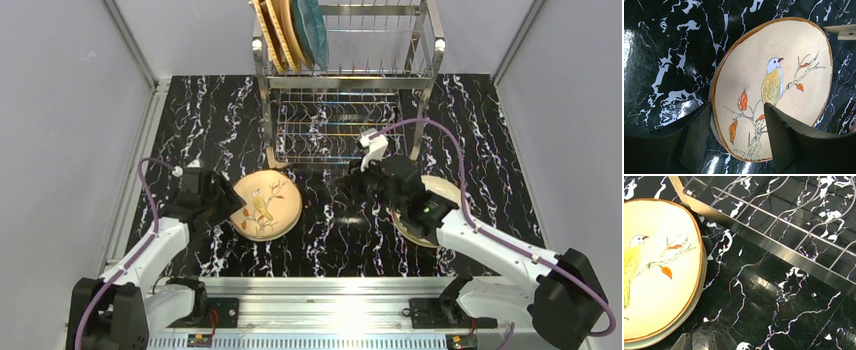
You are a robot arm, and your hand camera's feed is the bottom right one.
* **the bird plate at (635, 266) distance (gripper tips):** 246 millimeters.
